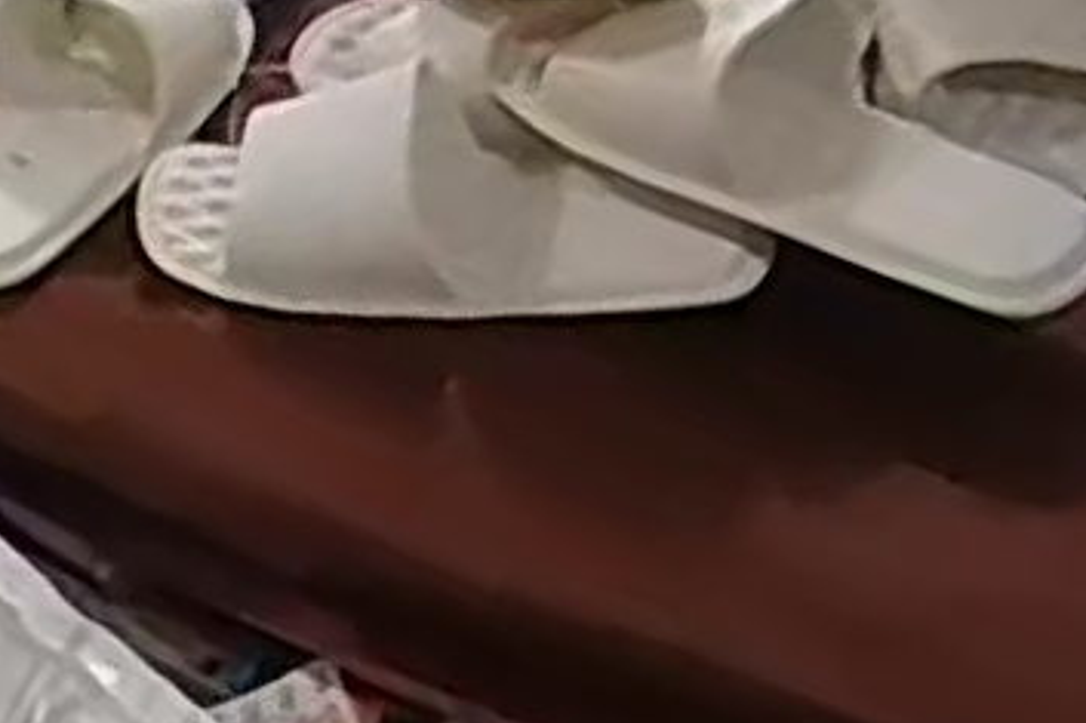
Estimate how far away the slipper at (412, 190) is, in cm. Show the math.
Edges: (134, 223), (771, 244)
Physical size parallel to the image plane ≈ 23.5 cm
Size in the image = √((771 - 134)² + (244 - 223)²) = 637 px
Focal length ≈ 2090 px
Distance from the camera = focal length × physical size / size in the image = 2090 × 23.5 / 637 = 77.1 cm
